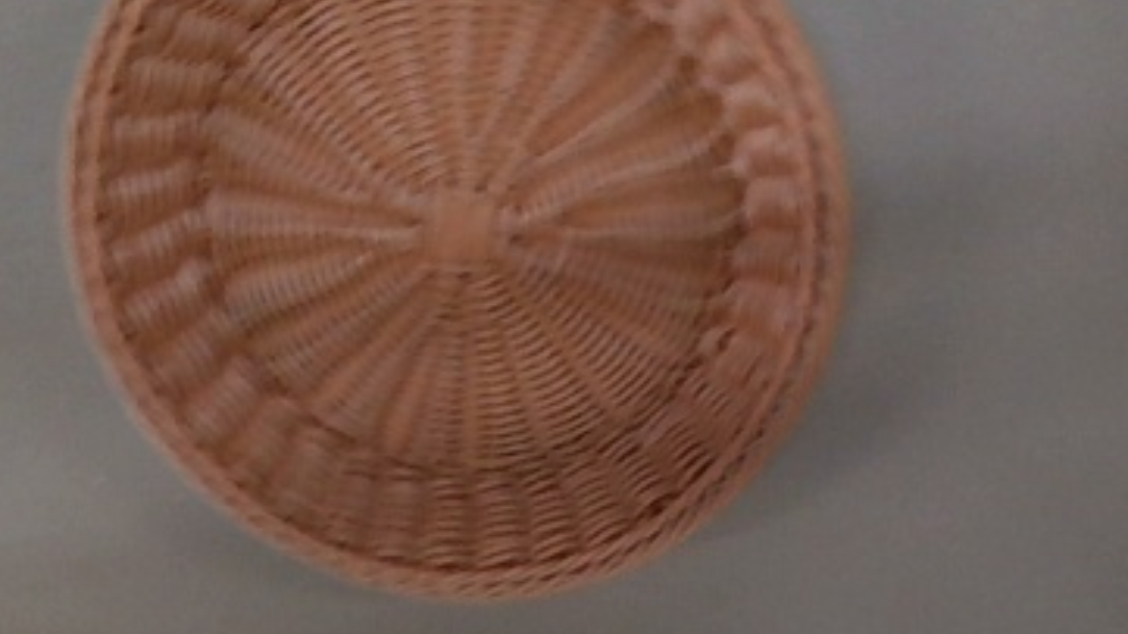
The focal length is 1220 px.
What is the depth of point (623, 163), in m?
0.478
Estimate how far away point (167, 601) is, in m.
0.570
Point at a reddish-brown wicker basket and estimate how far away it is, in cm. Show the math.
Pixel: (464, 198)
Endpoints: (70, 203), (845, 203)
Apparent span = 845 - 70 = 775 px
Real span ≈ 28.6 cm
Distance = focal length × real span / apparent span = 1220 × 28.6 / 775 = 45.0 cm
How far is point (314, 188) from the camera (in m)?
0.486
